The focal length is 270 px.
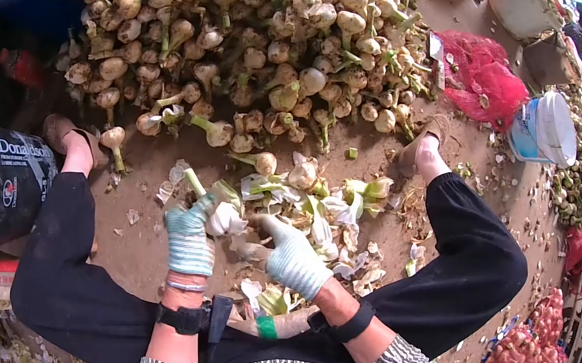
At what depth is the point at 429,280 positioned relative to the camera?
340 mm

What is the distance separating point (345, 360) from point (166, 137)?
1.876 ft

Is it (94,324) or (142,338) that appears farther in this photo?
(142,338)

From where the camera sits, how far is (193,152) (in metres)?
0.57

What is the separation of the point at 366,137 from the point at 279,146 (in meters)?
0.22

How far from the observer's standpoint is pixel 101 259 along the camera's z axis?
520 mm

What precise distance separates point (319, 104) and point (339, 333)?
1.552ft

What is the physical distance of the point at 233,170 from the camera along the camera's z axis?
1.917ft

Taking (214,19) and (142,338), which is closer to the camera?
(142,338)

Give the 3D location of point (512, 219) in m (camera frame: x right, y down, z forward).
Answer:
(0.869, 0.100, 0.752)

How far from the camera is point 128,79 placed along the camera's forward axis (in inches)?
19.64

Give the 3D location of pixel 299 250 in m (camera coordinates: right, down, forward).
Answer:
(0.010, 0.083, 0.311)

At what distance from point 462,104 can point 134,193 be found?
0.96 m

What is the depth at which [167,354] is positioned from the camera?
24.4 centimetres

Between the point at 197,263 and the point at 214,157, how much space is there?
326 millimetres

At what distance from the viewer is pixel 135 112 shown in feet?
1.85

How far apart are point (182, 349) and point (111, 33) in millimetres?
608

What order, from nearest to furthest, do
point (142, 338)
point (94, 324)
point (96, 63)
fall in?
point (94, 324) → point (142, 338) → point (96, 63)

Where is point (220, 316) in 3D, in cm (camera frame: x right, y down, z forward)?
(-9.3, 17.9, 31.1)

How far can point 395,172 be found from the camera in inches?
25.67

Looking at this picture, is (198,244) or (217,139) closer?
(198,244)

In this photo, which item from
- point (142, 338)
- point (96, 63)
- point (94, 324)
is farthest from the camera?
point (96, 63)

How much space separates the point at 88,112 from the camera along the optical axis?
1.653 ft
